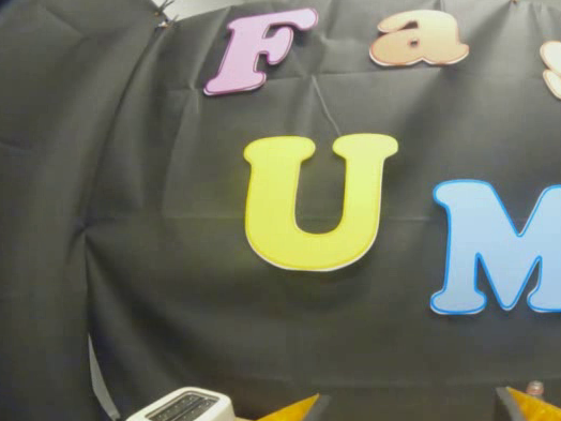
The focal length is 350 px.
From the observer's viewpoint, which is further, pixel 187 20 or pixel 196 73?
pixel 187 20

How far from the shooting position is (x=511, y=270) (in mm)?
565

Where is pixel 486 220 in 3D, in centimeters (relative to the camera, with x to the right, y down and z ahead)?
(41.0, 1.6, 59.6)

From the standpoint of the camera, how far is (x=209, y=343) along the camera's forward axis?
0.801 meters

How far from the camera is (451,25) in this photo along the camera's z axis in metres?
0.737

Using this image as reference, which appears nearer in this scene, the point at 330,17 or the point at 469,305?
the point at 469,305

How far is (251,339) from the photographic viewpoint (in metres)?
0.758

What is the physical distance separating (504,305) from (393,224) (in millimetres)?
310

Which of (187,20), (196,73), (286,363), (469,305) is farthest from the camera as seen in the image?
(187,20)

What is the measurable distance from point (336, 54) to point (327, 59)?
3.1cm

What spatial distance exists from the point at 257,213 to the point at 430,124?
1.465ft

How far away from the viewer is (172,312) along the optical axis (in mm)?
845

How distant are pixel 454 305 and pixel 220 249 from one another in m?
0.547

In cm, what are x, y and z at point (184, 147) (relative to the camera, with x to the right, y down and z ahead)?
(-27.2, -19.3, 90.3)

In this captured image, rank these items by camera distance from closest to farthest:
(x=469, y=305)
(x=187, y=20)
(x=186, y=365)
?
(x=469, y=305) → (x=186, y=365) → (x=187, y=20)

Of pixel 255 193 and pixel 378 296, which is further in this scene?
pixel 255 193

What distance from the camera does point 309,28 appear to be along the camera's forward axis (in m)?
0.890

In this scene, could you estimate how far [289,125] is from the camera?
31.81 inches

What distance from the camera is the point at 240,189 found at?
2.642 feet

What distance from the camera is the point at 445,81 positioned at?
690 mm

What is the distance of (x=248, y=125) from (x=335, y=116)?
219mm

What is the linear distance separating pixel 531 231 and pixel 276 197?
1.832 ft

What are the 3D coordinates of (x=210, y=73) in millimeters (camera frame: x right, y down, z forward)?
(-243, -458, 949)
